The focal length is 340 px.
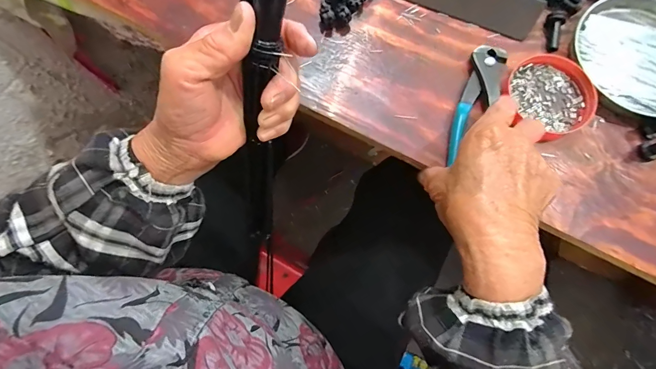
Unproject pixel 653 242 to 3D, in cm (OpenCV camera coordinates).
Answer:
(29.2, 5.2, 30.8)

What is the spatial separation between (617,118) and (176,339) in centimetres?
43.1

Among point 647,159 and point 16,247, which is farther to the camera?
point 647,159

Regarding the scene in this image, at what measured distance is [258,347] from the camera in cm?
26.6

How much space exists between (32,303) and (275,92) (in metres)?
0.187

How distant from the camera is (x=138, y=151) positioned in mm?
248

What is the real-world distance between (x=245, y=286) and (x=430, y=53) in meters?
0.331

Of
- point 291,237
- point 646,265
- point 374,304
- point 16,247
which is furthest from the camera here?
point 291,237

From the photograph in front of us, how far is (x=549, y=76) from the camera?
340 millimetres

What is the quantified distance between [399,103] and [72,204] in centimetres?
28.1

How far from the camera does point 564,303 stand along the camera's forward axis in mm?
1094

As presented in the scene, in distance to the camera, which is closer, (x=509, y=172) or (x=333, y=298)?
(x=509, y=172)

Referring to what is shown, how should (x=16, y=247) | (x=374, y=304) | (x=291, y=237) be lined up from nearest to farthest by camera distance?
(x=16, y=247) < (x=374, y=304) < (x=291, y=237)

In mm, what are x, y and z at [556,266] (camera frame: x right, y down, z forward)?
(733, 264, 1099)

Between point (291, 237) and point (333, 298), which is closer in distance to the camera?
point (333, 298)

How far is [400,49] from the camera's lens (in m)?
0.352

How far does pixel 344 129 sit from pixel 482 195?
0.494ft

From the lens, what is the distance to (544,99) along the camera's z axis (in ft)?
1.097

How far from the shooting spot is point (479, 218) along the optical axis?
222mm

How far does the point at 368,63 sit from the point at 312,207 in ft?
2.645

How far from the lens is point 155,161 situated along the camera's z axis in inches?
9.84

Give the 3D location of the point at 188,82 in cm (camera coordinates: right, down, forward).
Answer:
(-8.4, -6.1, 20.7)

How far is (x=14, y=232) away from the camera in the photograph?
0.768 ft
